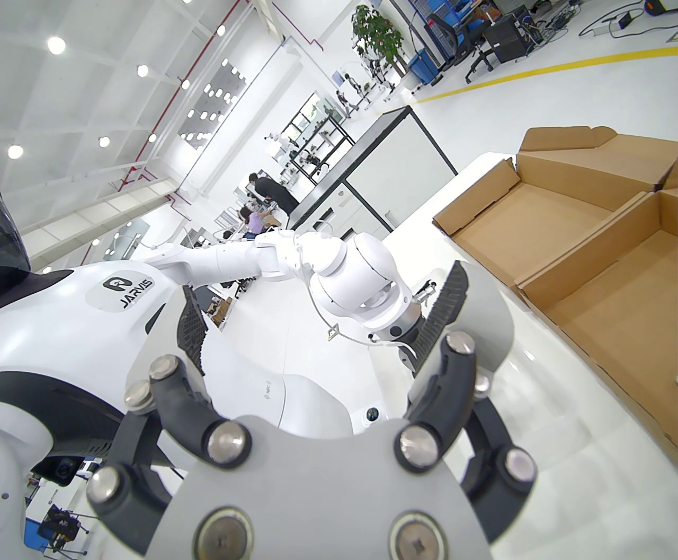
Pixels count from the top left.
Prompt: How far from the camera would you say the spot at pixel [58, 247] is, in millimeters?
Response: 4342 millimeters

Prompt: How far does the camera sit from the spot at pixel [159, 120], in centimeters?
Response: 522.9 centimeters

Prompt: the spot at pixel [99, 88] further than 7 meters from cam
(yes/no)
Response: no

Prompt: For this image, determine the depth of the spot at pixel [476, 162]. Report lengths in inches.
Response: 30.1 inches

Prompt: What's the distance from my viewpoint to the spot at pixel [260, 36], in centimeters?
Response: 481.4 centimeters

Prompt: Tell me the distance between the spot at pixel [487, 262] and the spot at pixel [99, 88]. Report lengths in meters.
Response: 5.656 meters

